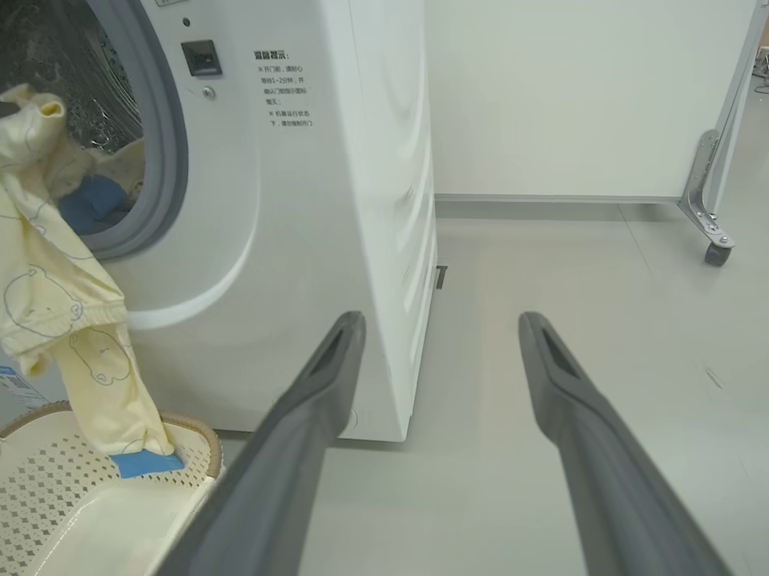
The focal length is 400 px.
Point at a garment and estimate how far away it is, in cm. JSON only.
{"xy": [50, 297], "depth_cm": 27.5}
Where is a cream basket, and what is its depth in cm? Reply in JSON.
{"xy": [46, 517], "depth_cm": 37.3}
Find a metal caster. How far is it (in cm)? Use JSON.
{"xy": [716, 254], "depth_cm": 68.6}
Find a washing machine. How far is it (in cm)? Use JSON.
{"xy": [271, 234], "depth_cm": 26.7}
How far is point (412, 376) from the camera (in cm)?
46.7
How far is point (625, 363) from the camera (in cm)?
53.0
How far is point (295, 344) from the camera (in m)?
0.337
